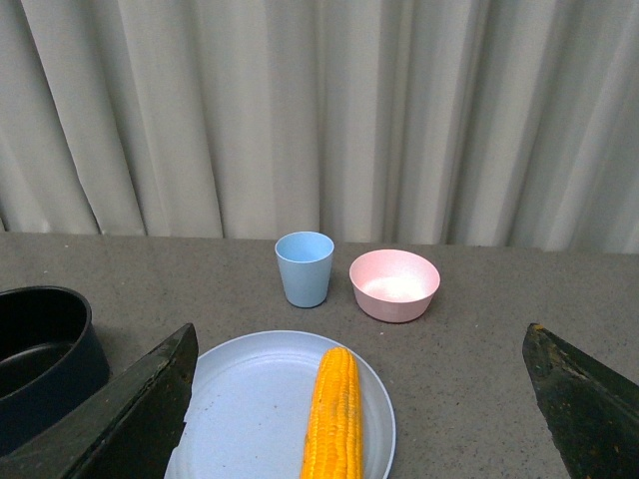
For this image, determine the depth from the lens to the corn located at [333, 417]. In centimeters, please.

33.8 centimeters.

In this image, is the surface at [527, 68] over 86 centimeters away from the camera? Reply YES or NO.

NO.

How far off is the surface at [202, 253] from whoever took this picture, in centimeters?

67.6 centimeters.

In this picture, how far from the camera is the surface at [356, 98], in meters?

0.588 meters.

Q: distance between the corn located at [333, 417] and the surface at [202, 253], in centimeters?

42.0 centimeters.

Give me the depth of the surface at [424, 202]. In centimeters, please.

67.9 centimeters.

